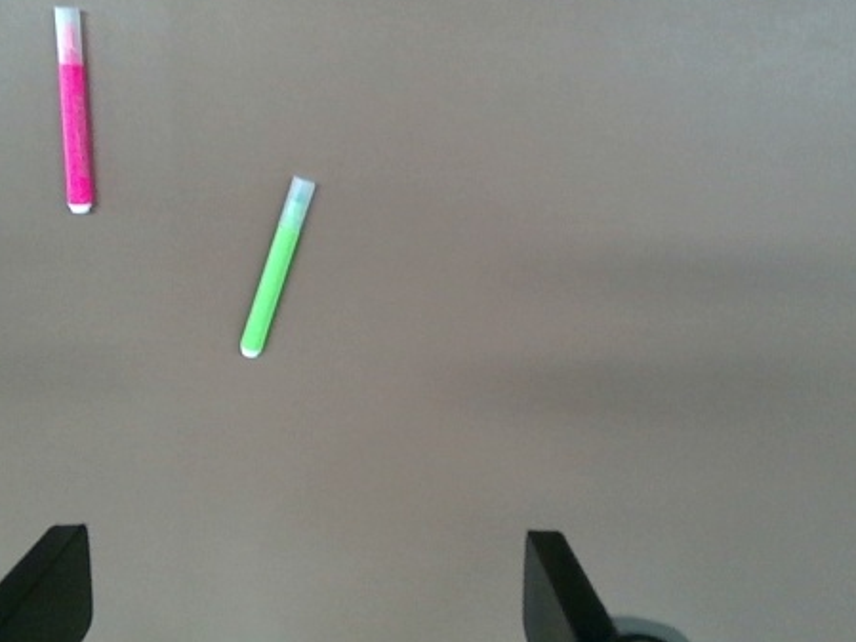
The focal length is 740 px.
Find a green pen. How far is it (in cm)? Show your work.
Location: (298, 199)
Endpoints: (247, 357), (304, 179)
Apparent span = sqrt((304 - 247)^2 + (357 - 179)^2) = 187 px
Real span ≈ 13.4 cm
Distance = focal length * real span / apparent span = 740 * 13.4 / 187 = 53.0 cm
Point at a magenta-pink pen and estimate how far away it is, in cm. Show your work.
Location: (75, 109)
Endpoints: (68, 7), (81, 213)
Apparent span = sqrt((81 - 68)^2 + (213 - 7)^2) = 206 px
Real span ≈ 13.3 cm
Distance = focal length * real span / apparent span = 740 * 13.3 / 206 = 47.8 cm
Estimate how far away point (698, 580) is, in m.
0.583
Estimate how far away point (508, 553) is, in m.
0.578
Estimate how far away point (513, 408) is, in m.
0.547
